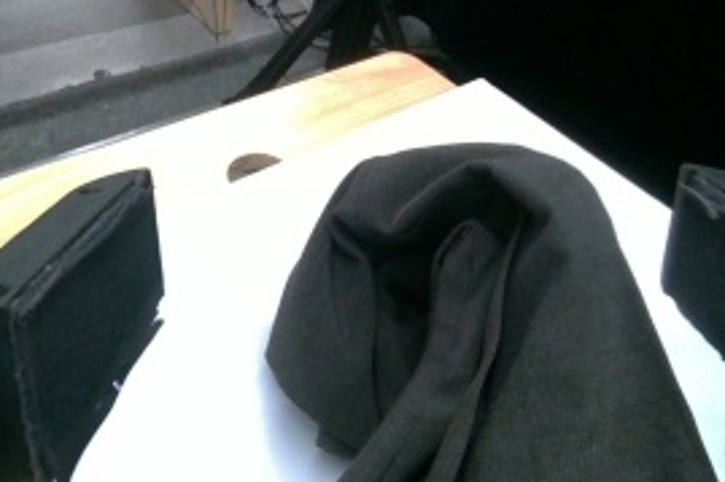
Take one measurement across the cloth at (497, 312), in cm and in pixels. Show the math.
Actual size ≈ 16.7 cm
Edge pixels: (278, 312), (648, 312)
Apparent size = 648 - 278 = 370 px
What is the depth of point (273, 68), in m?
1.462
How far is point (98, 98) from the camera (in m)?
1.374
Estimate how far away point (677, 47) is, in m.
1.101
